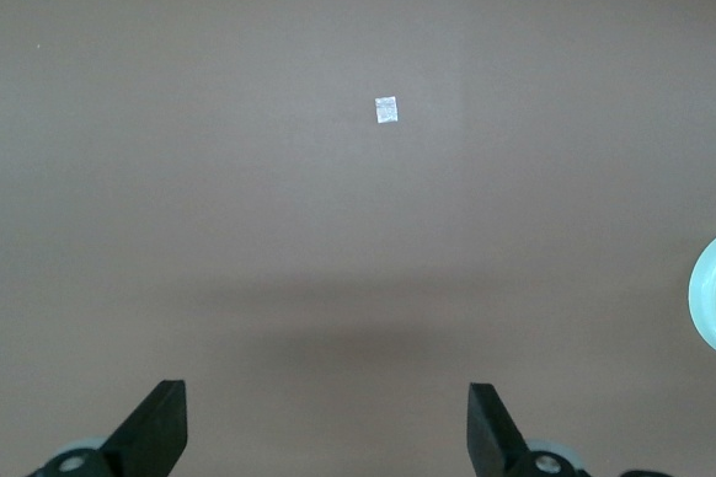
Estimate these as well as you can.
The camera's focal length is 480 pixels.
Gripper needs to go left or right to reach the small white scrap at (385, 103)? Right.
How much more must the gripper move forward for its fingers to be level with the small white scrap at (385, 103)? Roughly 41.9 cm.
